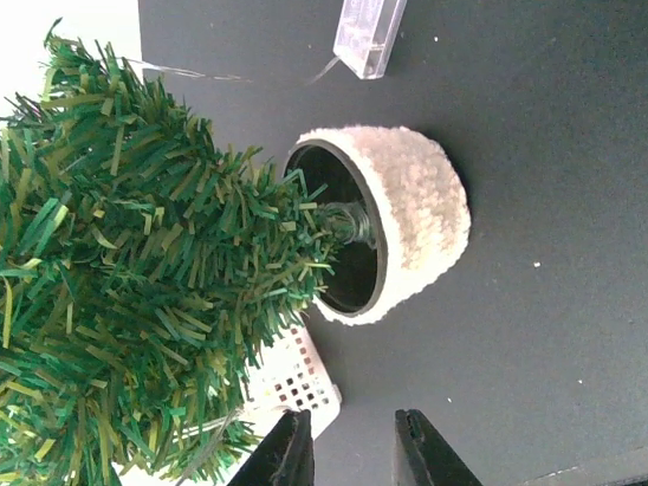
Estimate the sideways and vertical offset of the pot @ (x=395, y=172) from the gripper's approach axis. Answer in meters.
0.02 meters to the right and 0.02 meters up
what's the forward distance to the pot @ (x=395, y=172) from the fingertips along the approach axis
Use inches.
about 6 inches
